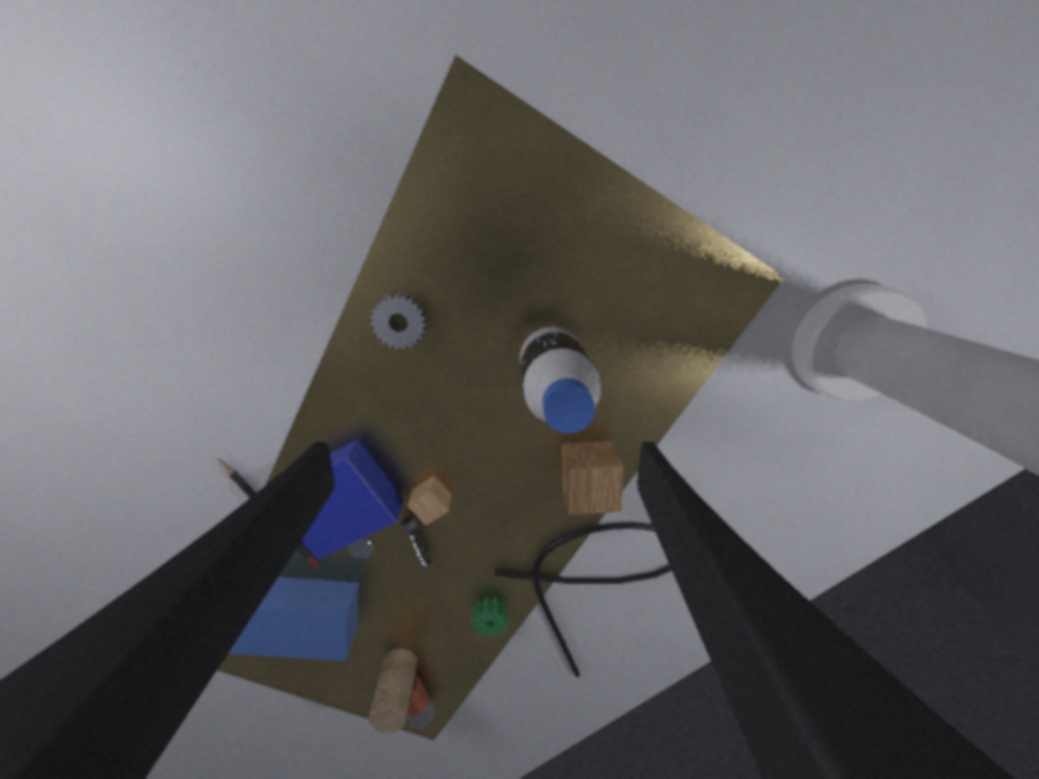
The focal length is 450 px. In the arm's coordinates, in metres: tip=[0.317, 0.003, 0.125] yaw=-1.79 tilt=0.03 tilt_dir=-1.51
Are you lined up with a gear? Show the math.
Gear: at (392, 327)
Where the gripper would land: (495, 319)
Gap right in the image ≈ -0.075 m
Gap up in the image ≈ -0.003 m
Image right, in the arm's axes = (cos(yaw), sin(yaw)) = (cos(-1.79), sin(-1.79)) = (-0.217, -0.976)
Image up, in the arm's axes = (-sin(yaw), cos(yaw)) = (0.976, -0.217)
Move = gap right × image right + gap up × image up = -0.075 × (-0.217, -0.976) + (-0.003) × (0.976, -0.217) = (0.013, 0.074) m
Goal = tip + move = (0.317, 0.003) + (0.013, 0.074) = (0.330, 0.077) m
Distance to move = √(0.013² + 0.074²) = 0.075 m
Lined up (within 0.02 m)? 0.075 ≥ 0.02, so no
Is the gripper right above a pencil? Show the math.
Pencil: at (250, 490)
Where the gripper would land: (495, 319)
Gap right in the image ≈ -0.208 m
Gap up in the image ≈ -0.146 m
Image right, in the arm's axes = (cos(yaw), sin(yaw)) = (cos(-1.79), sin(-1.79)) = (-0.217, -0.976)
Image up, in the arm's axes = (-sin(yaw), cos(yaw)) = (0.976, -0.217)
Move = gap right × image right + gap up × image up = -0.208 × (-0.217, -0.976) + (-0.146) × (0.976, -0.217) = (-0.097, 0.235) m
Goal = tip + move = (0.317, 0.003) + (-0.097, 0.235) = (0.220, 0.238) m
Distance to move = √((-0.097)² + 0.235²) = 0.254 m
Lined up (within 0.02 m)? 0.254 ≥ 0.02, so no
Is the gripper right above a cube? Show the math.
Cube: at (591, 477)
Where the gripper would land: (495, 319)
Gap right in the image ≈ 0.073 m
Gap up in the image ≈ -0.114 m
Image right, in the arm's axes = (cos(yaw), sin(yaw)) = (cos(-1.79), sin(-1.79)) = (-0.217, -0.976)
Image up, in the arm's axes = (-sin(yaw), cos(yaw)) = (0.976, -0.217)
Move = gap right × image right + gap up × image up = 0.073 × (-0.217, -0.976) + (-0.114) × (0.976, -0.217) = (-0.127, -0.047) m
Goal = tip + move = (0.317, 0.003) + (-0.127, -0.047) = (0.190, -0.044) m
Distance to move = √((-0.127)² + (-0.047)²) = 0.135 m
Lined up (within 0.02 m)? 0.135 ≥ 0.02, so no
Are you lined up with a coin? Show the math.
Coin: at (361, 549)
Where the gripper would land: (495, 319)
Gap right in the image ≈ -0.124 m
Gap up in the image ≈ -0.212 m
Image right, in the arm's axes = (cos(yaw), sin(yaw)) = (cos(-1.79), sin(-1.79)) = (-0.217, -0.976)
Image up, in the arm's axes = (-sin(yaw), cos(yaw)) = (0.976, -0.217)
Move = gap right × image right + gap up × image up = -0.124 × (-0.217, -0.976) + (-0.212) × (0.976, -0.217) = (-0.180, 0.167) m
Goal = tip + move = (0.317, 0.003) + (-0.180, 0.167) = (0.137, 0.170) m
Distance to move = √((-0.180)² + 0.167²) = 0.246 m
Lined up (within 0.02 m)? 0.246 ≥ 0.02, so no
